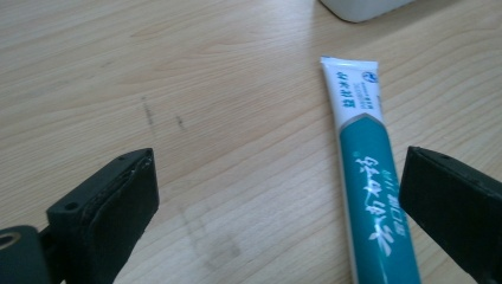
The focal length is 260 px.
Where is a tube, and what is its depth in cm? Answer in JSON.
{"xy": [383, 256], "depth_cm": 12.2}
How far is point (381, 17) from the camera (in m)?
0.244
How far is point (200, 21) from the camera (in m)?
0.254
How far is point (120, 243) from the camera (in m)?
0.068
